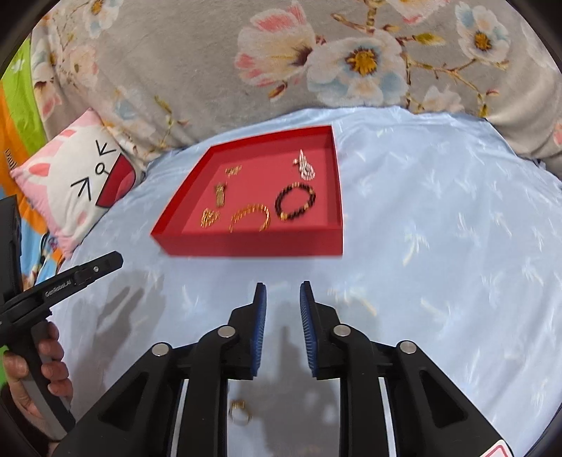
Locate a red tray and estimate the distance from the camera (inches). [253, 244], 9.1 inches
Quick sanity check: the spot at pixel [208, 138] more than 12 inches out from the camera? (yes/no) yes
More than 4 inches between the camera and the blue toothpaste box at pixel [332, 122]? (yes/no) No blue toothpaste box in view, so I can't say.
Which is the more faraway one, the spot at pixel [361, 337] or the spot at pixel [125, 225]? the spot at pixel [125, 225]
